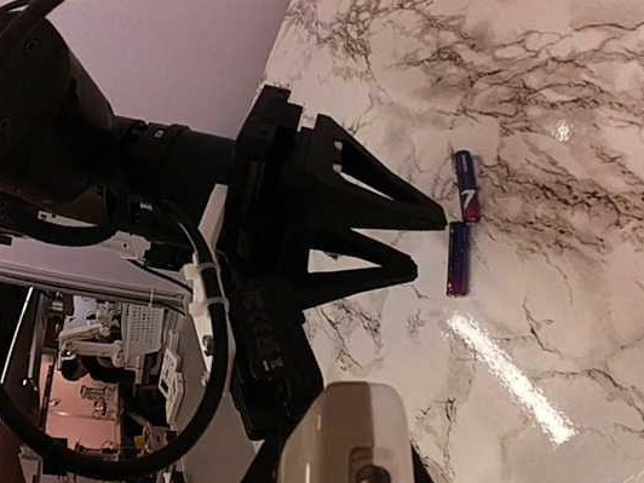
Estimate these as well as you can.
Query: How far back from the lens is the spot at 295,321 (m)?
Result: 0.132
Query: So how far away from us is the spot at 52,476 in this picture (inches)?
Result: 101.6
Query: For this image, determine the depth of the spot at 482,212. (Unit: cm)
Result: 22.3
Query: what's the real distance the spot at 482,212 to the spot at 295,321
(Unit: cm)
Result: 14.0
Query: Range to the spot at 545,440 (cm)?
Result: 15.9
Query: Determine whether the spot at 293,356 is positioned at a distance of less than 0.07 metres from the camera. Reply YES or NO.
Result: NO
